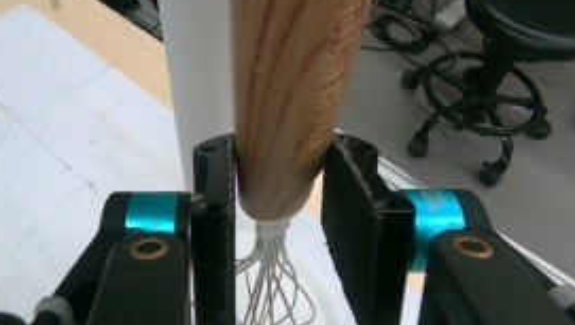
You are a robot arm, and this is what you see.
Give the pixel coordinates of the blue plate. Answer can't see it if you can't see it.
can't see it
Work out how far the grained brown handle @ (x=304, y=39) is from the camera's viewpoint. (in meters) Roughly is fine. Answer can't see it if you can't see it.
0.08
Which of the surface at (x=20, y=190) and the surface at (x=382, y=113) is the camera farther from?
surface at (x=382, y=113)
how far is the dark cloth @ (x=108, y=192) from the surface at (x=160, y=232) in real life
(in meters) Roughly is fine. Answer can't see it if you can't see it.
can't see it
